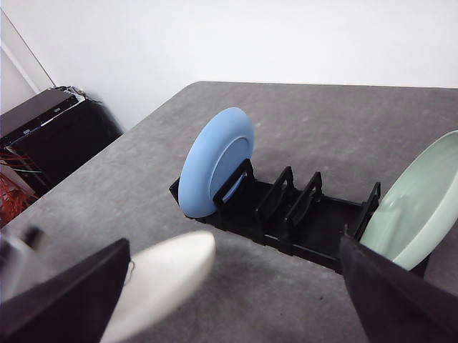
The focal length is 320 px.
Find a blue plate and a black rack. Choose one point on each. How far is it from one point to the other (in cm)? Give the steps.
Blue plate: pixel (223, 143), depth ~ 48.3 cm
Black rack: pixel (301, 223), depth ~ 50.8 cm
Gap in the image plane ~ 17.4 cm
Depth gap = 50.8 - 48.3 = 2.5 cm
Distance = sqrt(gap in the image plane**2 + depth gap**2) = sqrt(17.4**2 + 2.5**2) = 17.6 cm
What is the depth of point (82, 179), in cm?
86.1
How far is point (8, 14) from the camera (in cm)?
170.8
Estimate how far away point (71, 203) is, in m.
0.79
